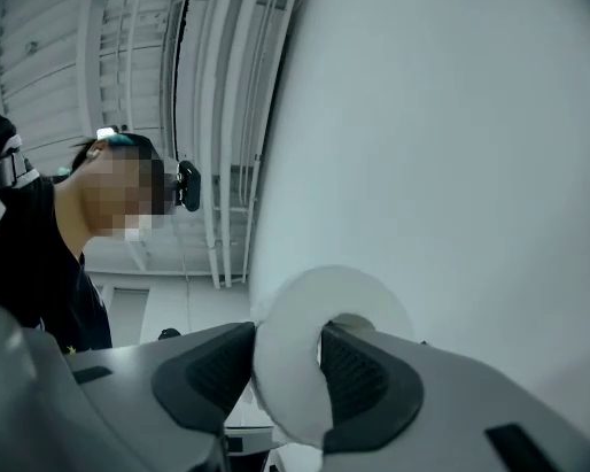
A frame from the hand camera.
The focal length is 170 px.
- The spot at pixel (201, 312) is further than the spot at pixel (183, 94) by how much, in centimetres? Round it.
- Compared with the spot at pixel (183, 94), the spot at pixel (201, 312) is farther from the lens by 125 centimeters.
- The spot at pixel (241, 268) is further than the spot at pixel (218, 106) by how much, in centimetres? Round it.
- Compared with the spot at pixel (218, 106), the spot at pixel (241, 268) is farther from the lens by 161 centimeters.
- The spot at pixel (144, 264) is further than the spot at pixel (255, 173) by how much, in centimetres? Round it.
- Compared with the spot at pixel (255, 173), the spot at pixel (144, 264) is farther from the lens by 64 centimeters.
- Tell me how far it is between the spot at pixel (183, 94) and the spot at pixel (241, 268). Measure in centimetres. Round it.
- Taking depth into account, the spot at pixel (183, 94) and the spot at pixel (241, 268) are 233 centimeters apart.
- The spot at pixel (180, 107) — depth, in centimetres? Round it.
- The distance between the camera and the spot at pixel (180, 107) comes out to 99 centimeters.
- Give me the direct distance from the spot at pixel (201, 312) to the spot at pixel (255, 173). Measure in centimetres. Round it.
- The spot at pixel (201, 312) and the spot at pixel (255, 173) are 207 centimeters apart.
